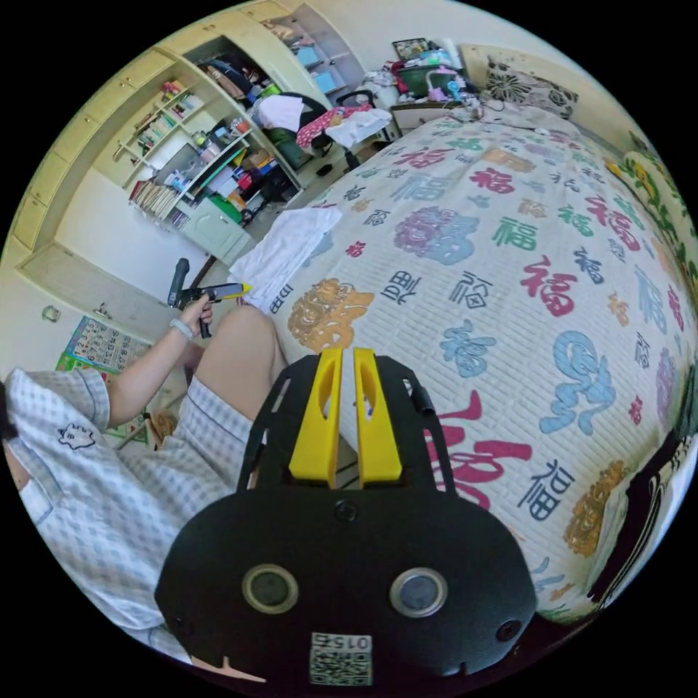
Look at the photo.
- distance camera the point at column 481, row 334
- Roughly 29.4 cm.
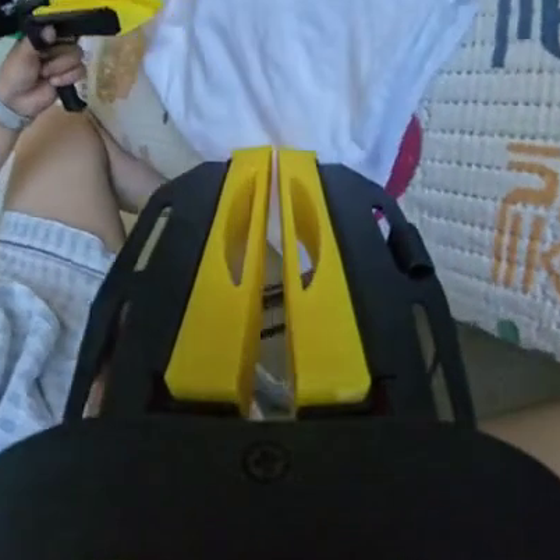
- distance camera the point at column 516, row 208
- Roughly 15.0 cm.
